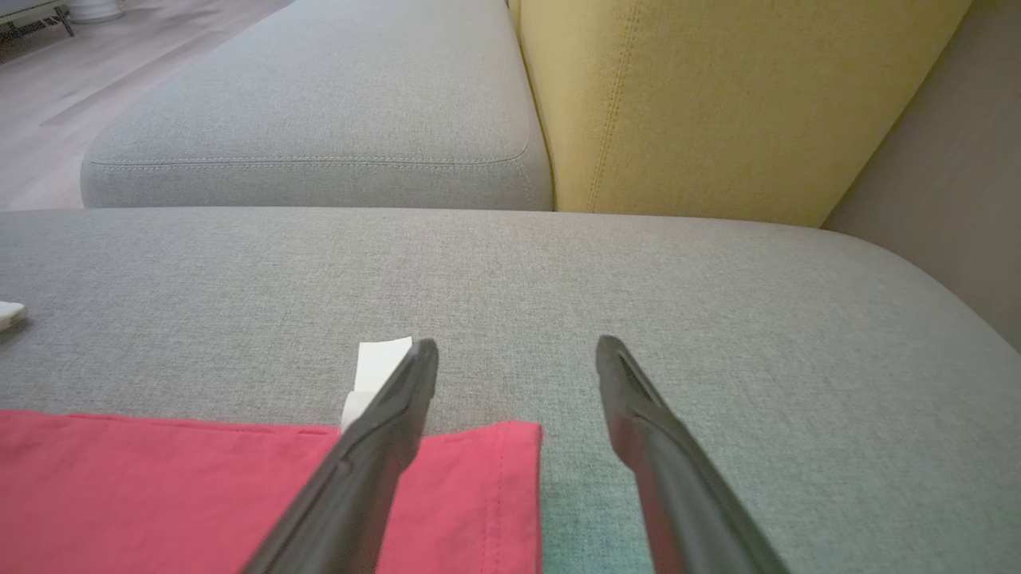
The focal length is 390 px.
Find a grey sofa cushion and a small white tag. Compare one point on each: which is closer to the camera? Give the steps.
Grey sofa cushion: pixel (360, 106), depth ≈ 45.8 cm
Small white tag: pixel (380, 355), depth ≈ 18.8 cm
Depths: 18.8 < 45.8
Closer to the camera: small white tag
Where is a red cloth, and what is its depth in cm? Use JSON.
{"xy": [139, 495], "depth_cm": 13.6}
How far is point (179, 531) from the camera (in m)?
0.129
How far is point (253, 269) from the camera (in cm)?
23.3
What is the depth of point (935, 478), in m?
0.168
